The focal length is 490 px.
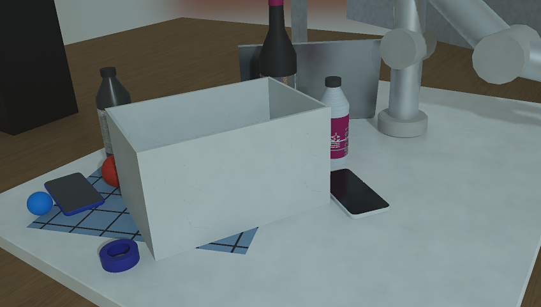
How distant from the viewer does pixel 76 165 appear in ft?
3.27

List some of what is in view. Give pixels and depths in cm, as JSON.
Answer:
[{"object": "phone", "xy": [73, 194], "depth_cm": 87.0}, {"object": "ball", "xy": [39, 203], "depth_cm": 80.4}]

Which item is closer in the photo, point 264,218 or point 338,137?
point 264,218

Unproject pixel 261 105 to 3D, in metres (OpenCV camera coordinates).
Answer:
(-0.016, -0.089, 0.921)

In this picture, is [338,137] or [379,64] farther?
[379,64]

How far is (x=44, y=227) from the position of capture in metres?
0.79

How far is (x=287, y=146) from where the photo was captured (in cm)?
73.8

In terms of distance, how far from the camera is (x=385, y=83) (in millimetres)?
1399

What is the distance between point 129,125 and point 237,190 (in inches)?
8.97

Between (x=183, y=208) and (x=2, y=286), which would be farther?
(x=2, y=286)

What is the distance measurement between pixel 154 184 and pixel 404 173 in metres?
0.47

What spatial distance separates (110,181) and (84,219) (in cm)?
9.3

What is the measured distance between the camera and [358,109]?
114.4cm

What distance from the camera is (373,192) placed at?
83.3cm

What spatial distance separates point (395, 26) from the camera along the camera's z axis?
3.253ft

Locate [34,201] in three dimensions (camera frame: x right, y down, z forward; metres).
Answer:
(-0.385, 0.079, 0.802)

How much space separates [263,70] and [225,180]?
0.35 m

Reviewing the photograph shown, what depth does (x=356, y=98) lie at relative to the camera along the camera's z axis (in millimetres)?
1125
